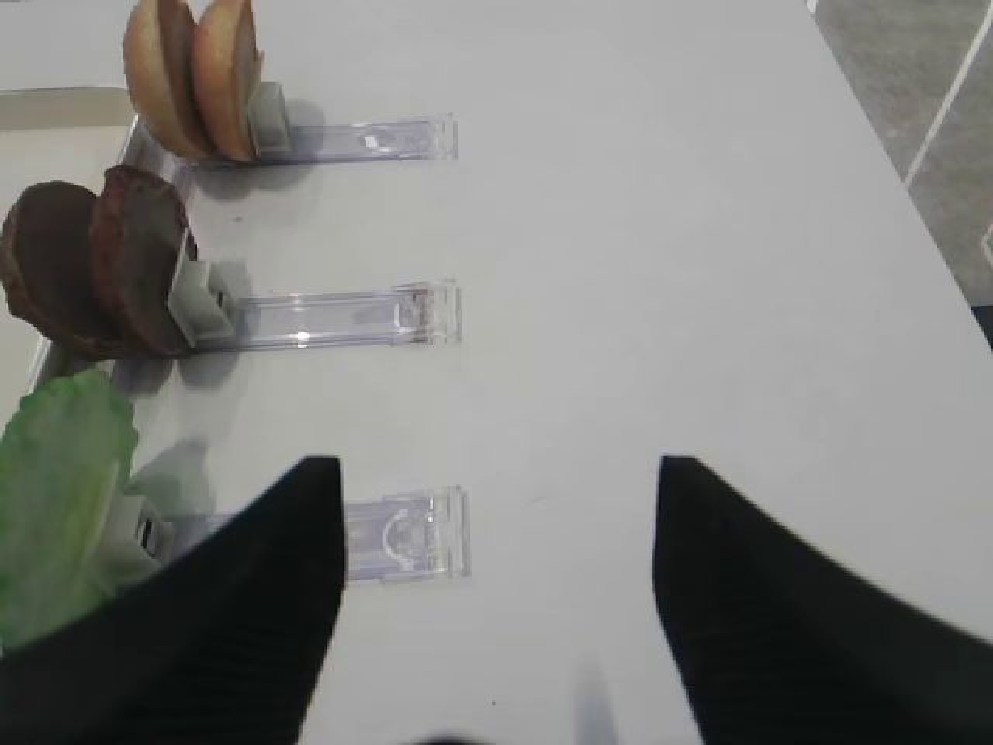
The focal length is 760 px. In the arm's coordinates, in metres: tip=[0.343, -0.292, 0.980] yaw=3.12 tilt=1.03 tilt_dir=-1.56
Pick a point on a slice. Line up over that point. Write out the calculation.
Slice: pixel (160, 24)
Going straight down, the gripper lands at: (517, 735)
Gap right in the picture ≈ -0.164 m
Gap up in the picture ≈ 0.289 m
Picture right, in the arm's axes = (cos(yaw), sin(yaw)) = (cos(3.12), sin(3.12)) = (-1.000, 0.022)
Picture up, in the arm's axes = (-sin(yaw), cos(yaw)) = (-0.022, -1.000)
Move = gap right × picture right + gap up × picture up = -0.164 × (-1.000, 0.022) + 0.289 × (-0.022, -1.000) = (0.158, -0.293) m
Target = tip + move = (0.343, -0.292) + (0.158, -0.293) = (0.501, -0.585) m
Distance to move = √(0.158² + (-0.293)²) = 0.333 m
Lined up before the move (within 0.02 m)? 0.333 ≥ 0.02, so no
